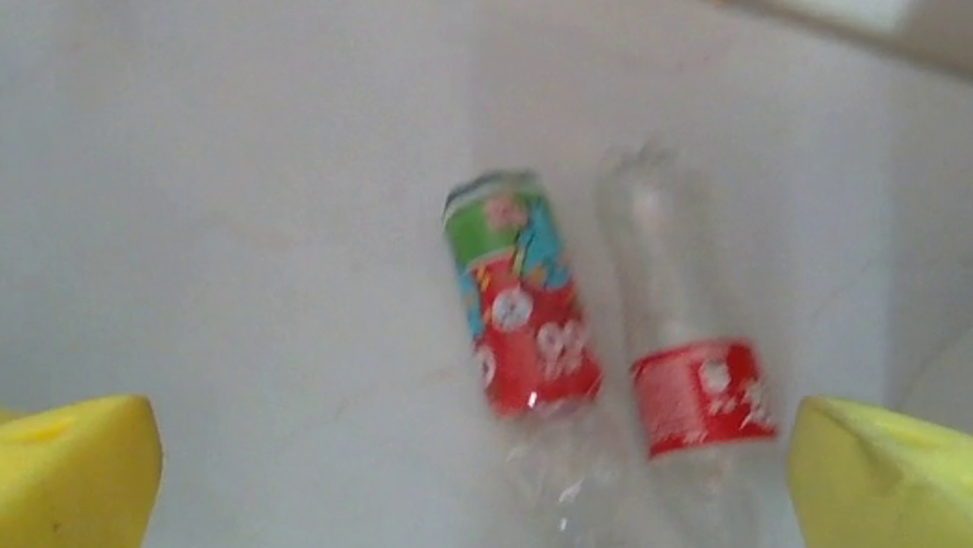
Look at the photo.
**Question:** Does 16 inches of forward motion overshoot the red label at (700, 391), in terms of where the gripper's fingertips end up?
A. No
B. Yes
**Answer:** B

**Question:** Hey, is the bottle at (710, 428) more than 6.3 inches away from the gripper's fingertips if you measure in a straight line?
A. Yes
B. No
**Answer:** A

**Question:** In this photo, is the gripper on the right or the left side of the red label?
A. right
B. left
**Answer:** B

